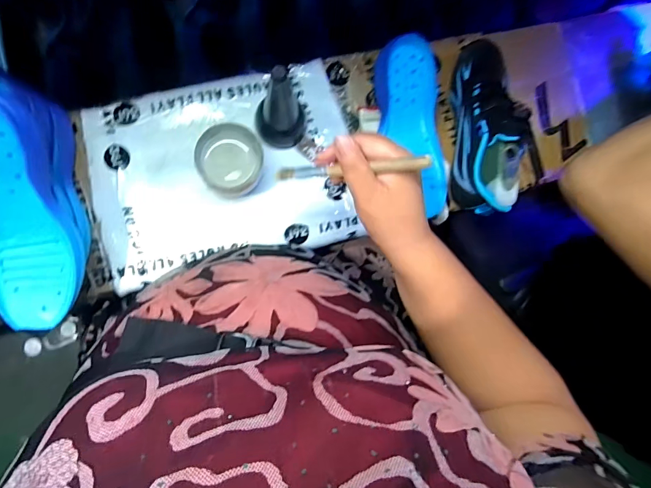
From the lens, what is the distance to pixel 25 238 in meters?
0.38

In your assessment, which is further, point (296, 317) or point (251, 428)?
point (296, 317)

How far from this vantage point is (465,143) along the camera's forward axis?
0.52 metres

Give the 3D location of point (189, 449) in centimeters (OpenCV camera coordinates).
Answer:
(-7.1, 10.7, 18.8)

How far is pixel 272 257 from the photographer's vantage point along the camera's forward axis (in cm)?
39.5

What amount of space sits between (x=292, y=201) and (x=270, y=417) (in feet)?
1.08

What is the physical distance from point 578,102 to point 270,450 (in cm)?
68.3

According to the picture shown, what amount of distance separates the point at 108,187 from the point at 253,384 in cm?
36.3

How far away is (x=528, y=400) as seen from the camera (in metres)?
0.34

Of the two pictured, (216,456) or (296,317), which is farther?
(296,317)

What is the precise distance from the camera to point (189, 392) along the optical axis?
0.22 metres

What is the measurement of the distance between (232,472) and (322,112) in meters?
0.45

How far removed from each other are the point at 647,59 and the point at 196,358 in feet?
2.57

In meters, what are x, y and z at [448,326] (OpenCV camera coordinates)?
(0.110, 0.075, 0.347)

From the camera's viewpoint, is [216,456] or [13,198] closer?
[216,456]

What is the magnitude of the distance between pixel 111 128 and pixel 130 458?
422 millimetres

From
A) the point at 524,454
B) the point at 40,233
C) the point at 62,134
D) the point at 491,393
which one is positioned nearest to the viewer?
the point at 524,454

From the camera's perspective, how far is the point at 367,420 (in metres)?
0.22

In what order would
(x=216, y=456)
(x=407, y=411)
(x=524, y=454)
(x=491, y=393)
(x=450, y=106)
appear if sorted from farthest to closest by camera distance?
1. (x=450, y=106)
2. (x=491, y=393)
3. (x=524, y=454)
4. (x=407, y=411)
5. (x=216, y=456)

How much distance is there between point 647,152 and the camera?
39.8 centimetres

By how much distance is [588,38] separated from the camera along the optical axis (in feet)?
2.04

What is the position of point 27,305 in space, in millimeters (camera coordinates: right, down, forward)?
(-332, 69, 389)

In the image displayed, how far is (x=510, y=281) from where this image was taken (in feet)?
2.18
